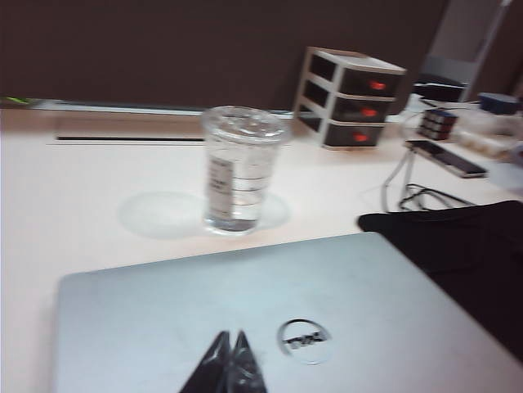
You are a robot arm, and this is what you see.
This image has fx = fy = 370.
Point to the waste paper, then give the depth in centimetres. I can't see the waste paper here.
